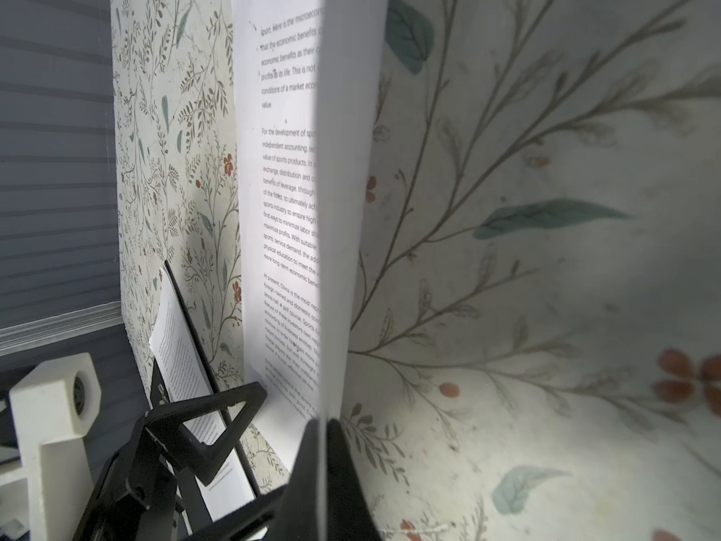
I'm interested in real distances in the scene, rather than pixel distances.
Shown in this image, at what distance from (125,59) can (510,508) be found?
0.499 meters

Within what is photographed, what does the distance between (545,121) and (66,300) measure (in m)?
1.007

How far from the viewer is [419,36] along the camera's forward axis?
0.324ft

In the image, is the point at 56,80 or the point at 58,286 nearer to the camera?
the point at 56,80

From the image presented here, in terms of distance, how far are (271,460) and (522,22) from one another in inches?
11.40

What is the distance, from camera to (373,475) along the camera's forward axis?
0.159m

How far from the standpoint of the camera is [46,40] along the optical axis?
342 millimetres

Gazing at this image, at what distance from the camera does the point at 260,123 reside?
0.165 m

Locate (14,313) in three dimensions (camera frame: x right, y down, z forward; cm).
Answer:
(-81.4, 9.5, 61.9)

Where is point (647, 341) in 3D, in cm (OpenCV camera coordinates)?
(6.6, 1.5, 8.0)

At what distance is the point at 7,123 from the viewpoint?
1.232 ft

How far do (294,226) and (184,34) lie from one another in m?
0.179

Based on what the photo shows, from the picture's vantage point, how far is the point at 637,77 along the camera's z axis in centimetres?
7.1

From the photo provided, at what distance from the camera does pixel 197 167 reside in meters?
0.238

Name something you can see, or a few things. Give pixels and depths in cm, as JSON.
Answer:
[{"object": "paper", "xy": [282, 196], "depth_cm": 16.4}]

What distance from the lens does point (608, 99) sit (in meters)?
0.075

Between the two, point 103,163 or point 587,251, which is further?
point 103,163

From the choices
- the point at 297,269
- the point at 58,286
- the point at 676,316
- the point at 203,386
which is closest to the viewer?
the point at 676,316
